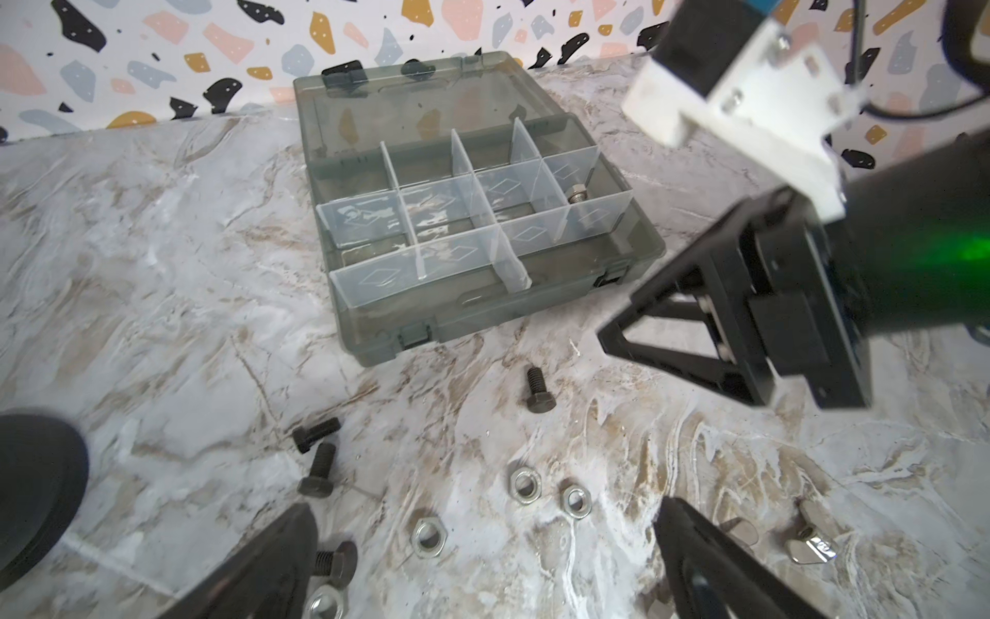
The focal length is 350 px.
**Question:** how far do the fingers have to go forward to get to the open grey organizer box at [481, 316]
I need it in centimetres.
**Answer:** 20.0 centimetres.

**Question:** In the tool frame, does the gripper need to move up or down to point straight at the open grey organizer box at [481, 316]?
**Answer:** Down.

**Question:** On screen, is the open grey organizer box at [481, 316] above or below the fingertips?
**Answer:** Above.

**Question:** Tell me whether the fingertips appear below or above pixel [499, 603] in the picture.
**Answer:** Above.

